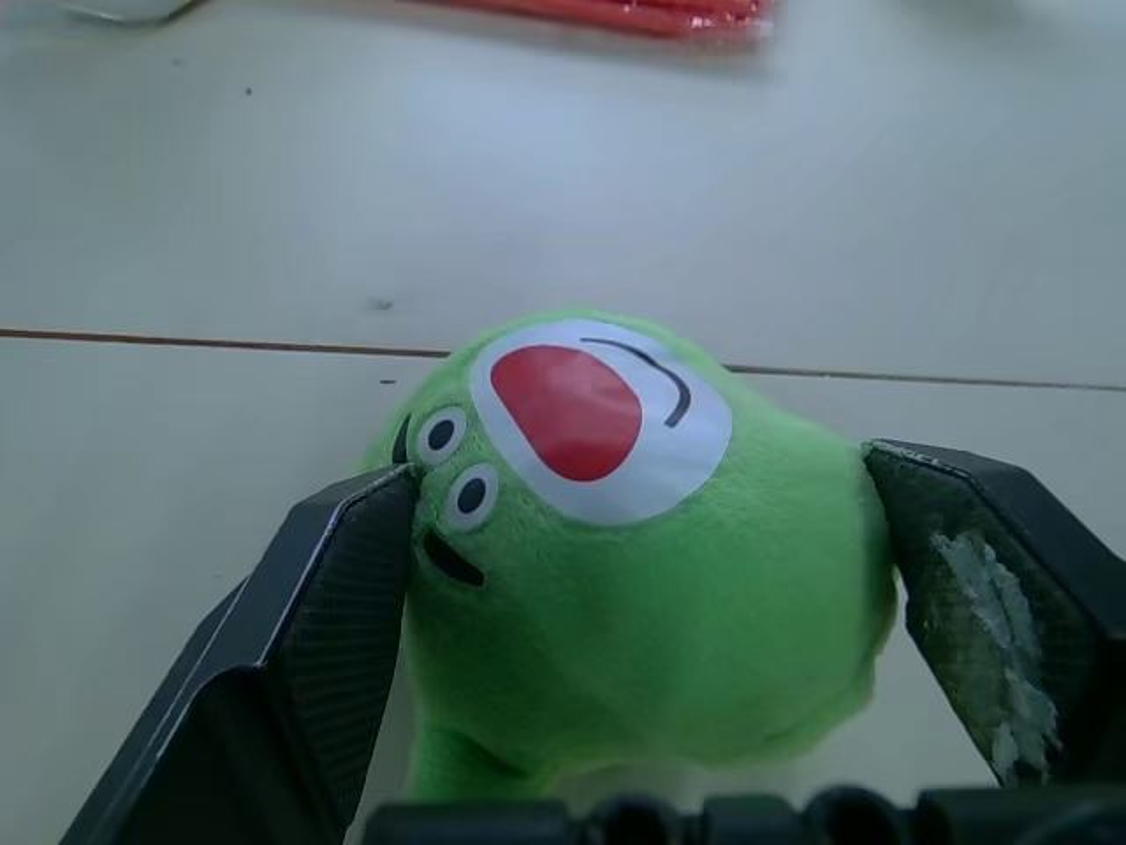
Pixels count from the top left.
Operator: Before I do anything, I need to know how wide the green plush toy near (x=634, y=564) is. Roughly is fine.
Robot: About 66 mm.
